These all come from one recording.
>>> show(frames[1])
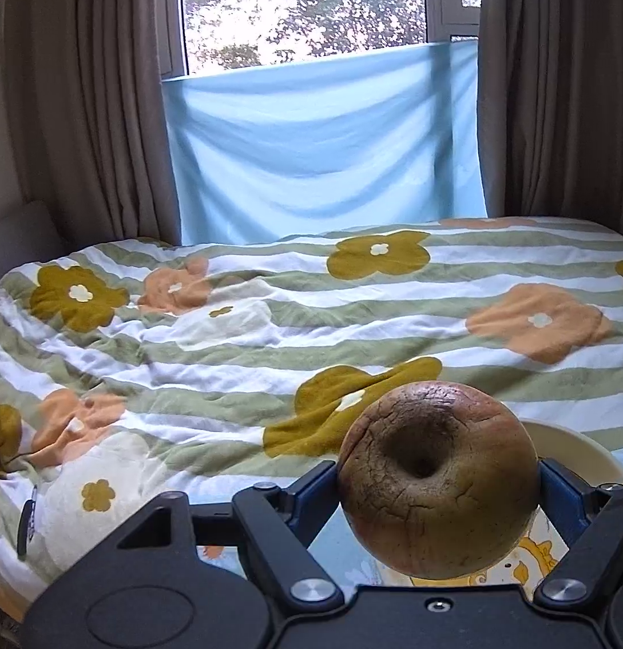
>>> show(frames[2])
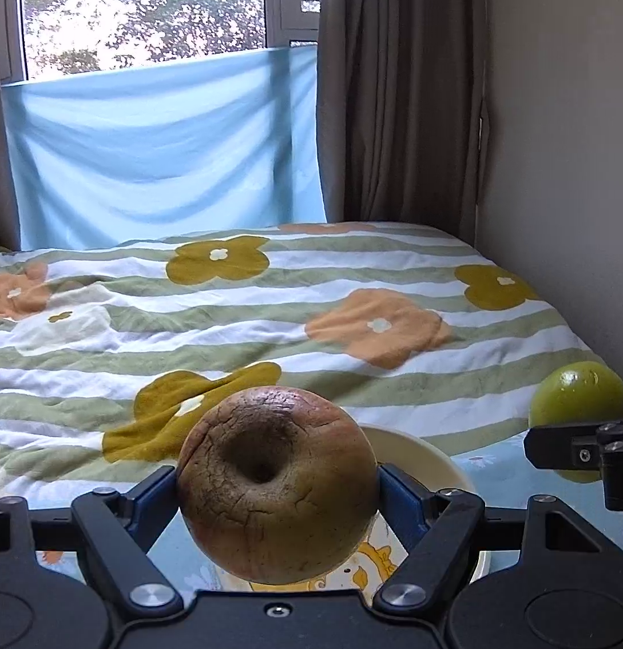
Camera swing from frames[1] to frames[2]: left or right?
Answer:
right
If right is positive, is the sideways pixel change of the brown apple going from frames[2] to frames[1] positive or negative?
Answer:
positive
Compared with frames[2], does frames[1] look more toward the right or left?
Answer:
left
